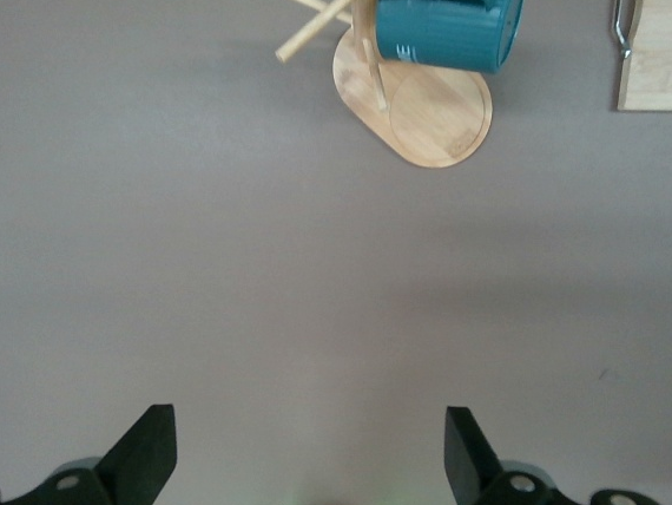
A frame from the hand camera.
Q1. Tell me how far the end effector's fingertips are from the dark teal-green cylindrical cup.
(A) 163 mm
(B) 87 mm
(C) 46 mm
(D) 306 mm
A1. D

